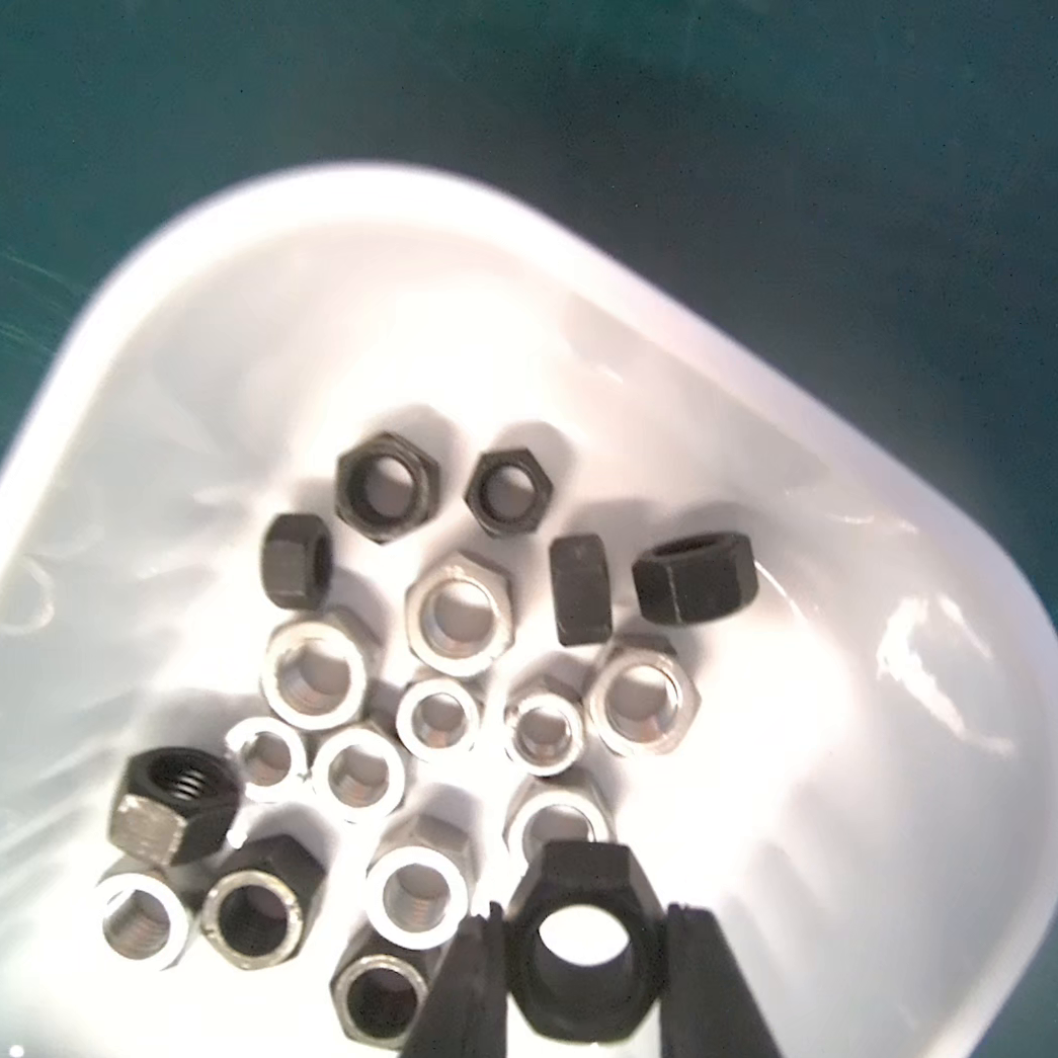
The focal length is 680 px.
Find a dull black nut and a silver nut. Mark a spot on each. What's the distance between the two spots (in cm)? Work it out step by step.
Dull black nut: pixel (386, 449), depth ≈ 14.5 cm
Silver nut: pixel (460, 622), depth ≈ 15.9 cm
Offset in the image plane ≈ 3.8 cm
Depth offset = 15.9 - 14.5 = 1.4 cm
Total distance = √(offset in the image plane² + depth offset²) = √(3.8² + 1.4²) = 4.0 cm
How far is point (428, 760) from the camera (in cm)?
15.7
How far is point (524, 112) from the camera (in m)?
0.151
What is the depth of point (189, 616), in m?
0.156
